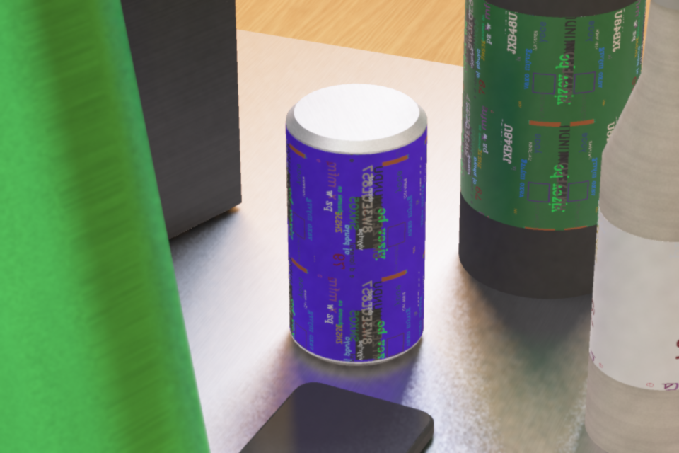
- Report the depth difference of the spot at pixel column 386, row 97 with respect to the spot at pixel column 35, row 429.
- 54.1 cm
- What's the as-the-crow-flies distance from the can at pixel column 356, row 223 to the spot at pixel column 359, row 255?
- 1.7 cm
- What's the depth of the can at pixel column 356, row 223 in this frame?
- 96.7 cm
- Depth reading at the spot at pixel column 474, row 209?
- 106.2 cm
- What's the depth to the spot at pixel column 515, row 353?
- 102.0 cm
